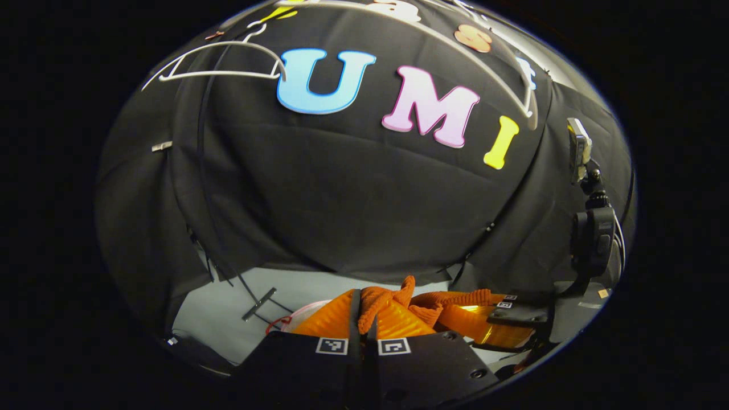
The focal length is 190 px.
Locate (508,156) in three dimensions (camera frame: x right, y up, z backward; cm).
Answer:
(72.8, 29.4, -67.1)

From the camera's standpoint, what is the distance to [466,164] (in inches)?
26.83

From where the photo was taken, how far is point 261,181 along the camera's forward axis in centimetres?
62.3

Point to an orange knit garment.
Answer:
(450, 299)

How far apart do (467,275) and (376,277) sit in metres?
0.657

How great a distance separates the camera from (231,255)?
0.864m

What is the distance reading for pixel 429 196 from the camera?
0.760m

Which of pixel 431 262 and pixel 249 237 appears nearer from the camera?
pixel 249 237

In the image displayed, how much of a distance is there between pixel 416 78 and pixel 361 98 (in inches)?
8.44

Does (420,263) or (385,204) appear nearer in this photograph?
(385,204)

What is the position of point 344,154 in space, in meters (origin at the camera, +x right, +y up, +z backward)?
(-0.071, 0.214, -0.605)

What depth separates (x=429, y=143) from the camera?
0.612 m

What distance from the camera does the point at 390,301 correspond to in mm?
107

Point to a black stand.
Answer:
[592,228]

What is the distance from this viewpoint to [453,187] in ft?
2.447

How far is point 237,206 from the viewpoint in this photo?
2.218ft

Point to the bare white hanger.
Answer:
(222, 62)

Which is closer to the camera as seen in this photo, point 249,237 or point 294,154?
point 294,154

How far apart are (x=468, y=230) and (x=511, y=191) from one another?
0.389 meters

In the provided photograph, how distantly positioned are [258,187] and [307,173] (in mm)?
219
